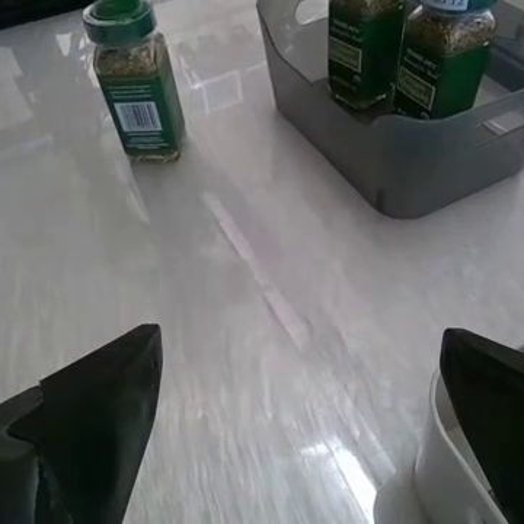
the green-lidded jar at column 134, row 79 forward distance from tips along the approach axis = 23 centimeters.
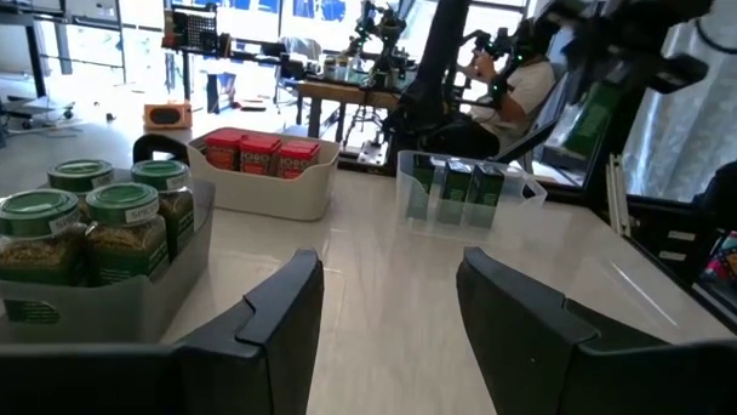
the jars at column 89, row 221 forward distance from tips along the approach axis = 17 centimeters.
